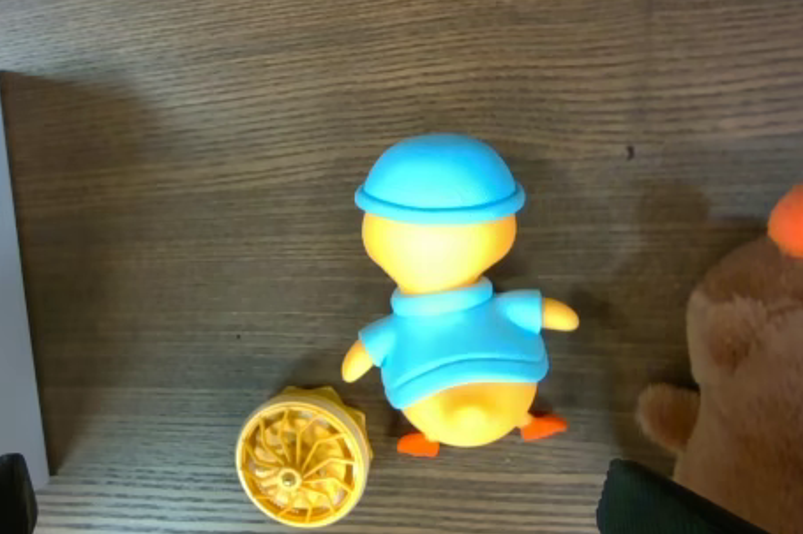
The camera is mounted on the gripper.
1. Poking the brown plush bear at (775,434) so it drifts away from the yellow wheel at (304,453): right or left side, as the camera sees it?
a. left
b. right
a.
2. After trading the spots of the yellow wheel at (304,453) and the brown plush bear at (775,434), which way would the yellow wheel at (304,453) have moved in the picture, left or right?
a. left
b. right
b.
3. Switching sharp focus from the brown plush bear at (775,434) to the yellow wheel at (304,453), should the focus distance move nearer or farther?
a. nearer
b. farther
b.
4. Would the yellow wheel at (304,453) need a longer hook than the brown plush bear at (775,434) to pull it in to the camera?
a. no
b. yes
b.
5. If this photo were flipped upside down, would the brown plush bear at (775,434) appear above the blue cap at (442,180)?
a. yes
b. no
a.
6. Pushing a blind up over this picture from the bottom, which disappears first: the blue cap at (442,180) or the yellow wheel at (304,453)?
a. the blue cap
b. the yellow wheel
b.
